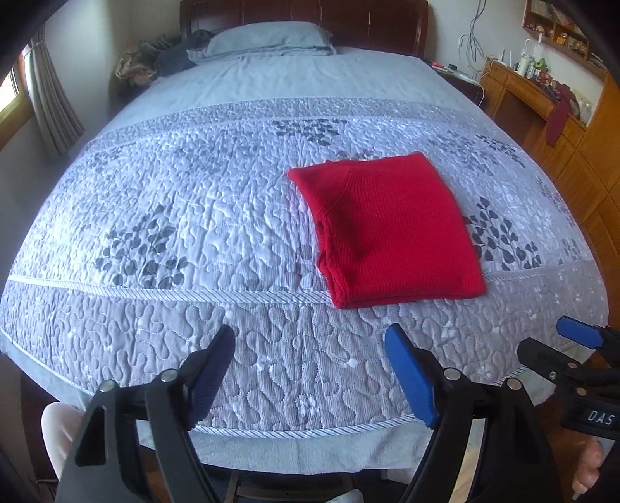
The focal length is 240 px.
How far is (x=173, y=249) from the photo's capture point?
31.0 cm

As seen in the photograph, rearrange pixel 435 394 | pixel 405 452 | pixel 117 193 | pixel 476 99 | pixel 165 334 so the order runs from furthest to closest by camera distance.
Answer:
pixel 476 99 > pixel 117 193 > pixel 165 334 > pixel 405 452 > pixel 435 394

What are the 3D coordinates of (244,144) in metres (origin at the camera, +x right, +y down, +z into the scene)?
(-0.144, -0.265, 0.470)

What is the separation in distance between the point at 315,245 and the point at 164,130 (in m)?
0.60

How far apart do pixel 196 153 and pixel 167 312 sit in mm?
374

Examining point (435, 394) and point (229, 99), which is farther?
point (229, 99)

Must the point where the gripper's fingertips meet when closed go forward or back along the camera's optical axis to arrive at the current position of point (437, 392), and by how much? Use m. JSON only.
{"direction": "back", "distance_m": 0.061}

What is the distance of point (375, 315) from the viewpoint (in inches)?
10.26

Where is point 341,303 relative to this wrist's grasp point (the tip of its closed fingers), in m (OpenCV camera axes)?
(0.035, 0.009, 0.126)

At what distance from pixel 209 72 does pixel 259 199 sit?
1.00 meters

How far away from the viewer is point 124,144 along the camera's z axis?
493 mm

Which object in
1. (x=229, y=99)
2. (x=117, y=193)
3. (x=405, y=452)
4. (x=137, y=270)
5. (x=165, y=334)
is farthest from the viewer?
(x=229, y=99)

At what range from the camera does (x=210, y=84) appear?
0.71 meters

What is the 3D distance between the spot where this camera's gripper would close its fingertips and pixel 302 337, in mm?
127

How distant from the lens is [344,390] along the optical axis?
0.22 meters

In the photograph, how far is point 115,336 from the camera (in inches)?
8.83

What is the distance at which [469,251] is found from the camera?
276 mm

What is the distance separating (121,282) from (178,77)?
120.3cm

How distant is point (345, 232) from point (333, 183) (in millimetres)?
92

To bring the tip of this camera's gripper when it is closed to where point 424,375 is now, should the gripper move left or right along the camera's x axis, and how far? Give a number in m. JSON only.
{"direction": "right", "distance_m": 0.046}

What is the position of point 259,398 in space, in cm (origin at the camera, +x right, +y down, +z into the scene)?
(-5.2, 14.1, 21.5)

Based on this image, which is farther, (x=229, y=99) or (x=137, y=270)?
(x=229, y=99)

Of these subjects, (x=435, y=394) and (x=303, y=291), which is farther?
(x=303, y=291)

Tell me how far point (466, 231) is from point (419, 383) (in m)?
0.30

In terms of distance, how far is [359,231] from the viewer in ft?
0.96

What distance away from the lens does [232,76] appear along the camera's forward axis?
0.75 meters

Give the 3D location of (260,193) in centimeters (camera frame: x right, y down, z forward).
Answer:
(-8.0, -11.5, 37.4)
